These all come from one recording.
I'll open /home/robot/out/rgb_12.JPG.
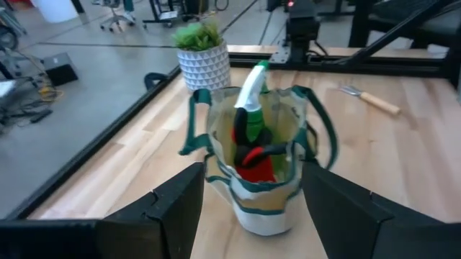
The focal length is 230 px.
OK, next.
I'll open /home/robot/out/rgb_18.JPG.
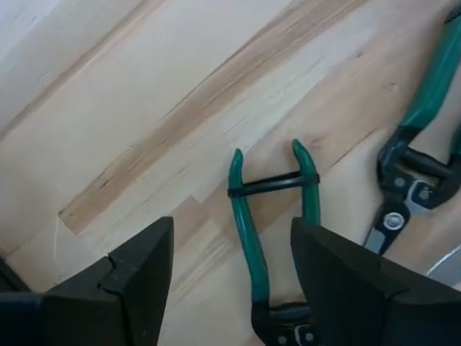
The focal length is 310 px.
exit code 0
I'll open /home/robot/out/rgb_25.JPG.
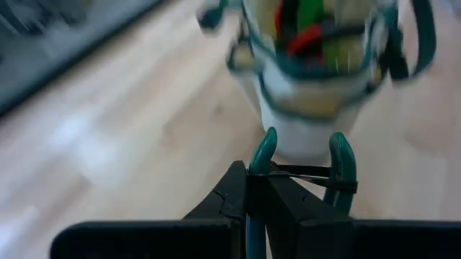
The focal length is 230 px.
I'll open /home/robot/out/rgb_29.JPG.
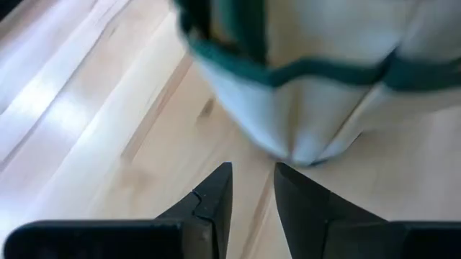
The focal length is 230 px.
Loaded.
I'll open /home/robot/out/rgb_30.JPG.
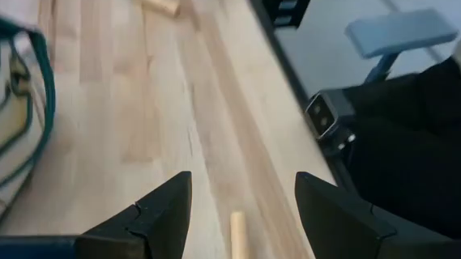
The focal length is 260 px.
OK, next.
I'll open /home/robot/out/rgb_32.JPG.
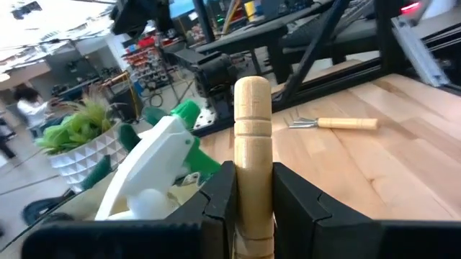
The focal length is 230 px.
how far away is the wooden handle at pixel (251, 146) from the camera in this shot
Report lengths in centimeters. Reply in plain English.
Somewhere near 9.7 centimetres.
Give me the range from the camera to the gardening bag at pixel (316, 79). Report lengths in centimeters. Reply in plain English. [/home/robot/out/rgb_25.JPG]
It's about 15.1 centimetres away.
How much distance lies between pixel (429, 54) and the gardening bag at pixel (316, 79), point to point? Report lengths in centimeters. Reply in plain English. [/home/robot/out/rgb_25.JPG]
~13.0 centimetres
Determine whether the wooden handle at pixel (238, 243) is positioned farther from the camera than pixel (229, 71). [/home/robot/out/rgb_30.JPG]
No.
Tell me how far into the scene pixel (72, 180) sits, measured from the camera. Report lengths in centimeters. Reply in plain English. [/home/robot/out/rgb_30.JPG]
Maybe 26.1 centimetres.
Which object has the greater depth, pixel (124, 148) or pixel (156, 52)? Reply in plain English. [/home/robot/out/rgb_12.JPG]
Pixel (156, 52) is deeper.
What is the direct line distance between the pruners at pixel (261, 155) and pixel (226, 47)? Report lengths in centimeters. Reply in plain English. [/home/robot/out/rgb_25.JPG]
My estimate is 33.3 centimetres.
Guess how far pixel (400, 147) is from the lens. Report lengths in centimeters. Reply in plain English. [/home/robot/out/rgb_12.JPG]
Somewhere near 42.0 centimetres.
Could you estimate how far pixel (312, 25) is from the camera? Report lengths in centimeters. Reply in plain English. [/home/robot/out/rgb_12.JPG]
59.4 centimetres, roughly.
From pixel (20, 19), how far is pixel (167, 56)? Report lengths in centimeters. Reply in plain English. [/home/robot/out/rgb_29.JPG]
Roughly 19.0 centimetres in a straight line.
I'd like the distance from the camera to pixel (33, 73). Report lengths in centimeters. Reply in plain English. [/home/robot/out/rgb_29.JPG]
About 23.0 centimetres.
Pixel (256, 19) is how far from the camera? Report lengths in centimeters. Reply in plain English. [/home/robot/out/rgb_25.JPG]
I'd say 16.0 centimetres.
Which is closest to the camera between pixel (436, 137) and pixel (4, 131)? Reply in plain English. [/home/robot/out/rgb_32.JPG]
Pretty sure it's pixel (436, 137).
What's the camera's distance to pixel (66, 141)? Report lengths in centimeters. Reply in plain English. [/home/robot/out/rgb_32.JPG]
The depth is 37.7 centimetres.
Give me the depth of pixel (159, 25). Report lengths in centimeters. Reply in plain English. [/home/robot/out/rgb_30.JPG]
Its depth is about 40.2 centimetres.
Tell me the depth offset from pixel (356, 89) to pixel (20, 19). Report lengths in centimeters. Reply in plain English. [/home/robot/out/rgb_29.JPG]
Pixel (20, 19) is farther by 18.1 centimetres.
